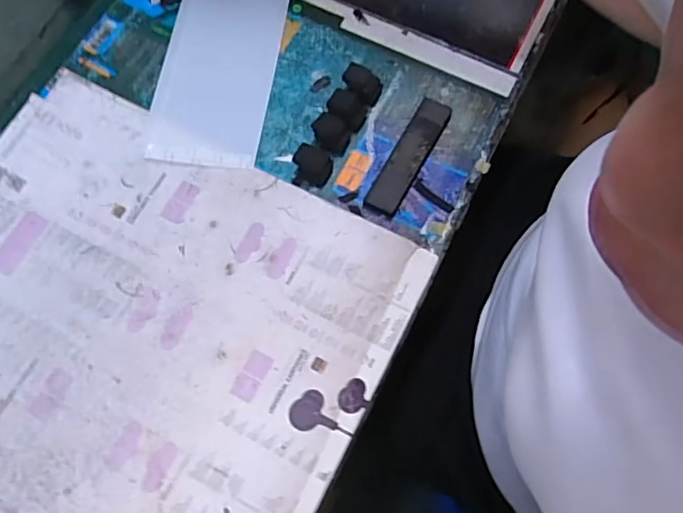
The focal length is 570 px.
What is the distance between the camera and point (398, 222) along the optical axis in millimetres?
471

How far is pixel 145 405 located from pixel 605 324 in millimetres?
320

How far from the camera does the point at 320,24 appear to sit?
0.54m

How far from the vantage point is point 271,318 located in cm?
44.4

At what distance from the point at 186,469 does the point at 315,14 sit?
0.42 metres

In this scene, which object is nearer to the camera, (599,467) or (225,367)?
(599,467)

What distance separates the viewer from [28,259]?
0.46 m

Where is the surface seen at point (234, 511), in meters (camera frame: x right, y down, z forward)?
(-0.076, 0.180, 0.399)

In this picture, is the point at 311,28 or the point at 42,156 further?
the point at 311,28

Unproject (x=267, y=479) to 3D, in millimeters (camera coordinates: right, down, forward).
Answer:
(-53, 160, 405)

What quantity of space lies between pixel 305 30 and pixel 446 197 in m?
0.21

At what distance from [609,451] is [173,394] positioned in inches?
11.81

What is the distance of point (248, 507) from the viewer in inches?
15.72

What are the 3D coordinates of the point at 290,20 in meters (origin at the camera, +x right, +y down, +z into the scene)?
(-0.049, -0.227, 0.544)

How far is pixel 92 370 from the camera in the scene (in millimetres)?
431

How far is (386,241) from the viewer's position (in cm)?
46.0

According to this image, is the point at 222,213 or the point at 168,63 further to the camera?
the point at 168,63

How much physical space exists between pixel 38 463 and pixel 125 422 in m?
0.07

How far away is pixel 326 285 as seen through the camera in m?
0.45

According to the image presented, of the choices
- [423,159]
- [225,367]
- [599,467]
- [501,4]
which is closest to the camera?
[599,467]

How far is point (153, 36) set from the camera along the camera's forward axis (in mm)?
530

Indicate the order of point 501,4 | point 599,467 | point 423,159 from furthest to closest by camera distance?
1. point 501,4
2. point 423,159
3. point 599,467

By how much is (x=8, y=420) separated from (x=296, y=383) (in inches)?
8.45
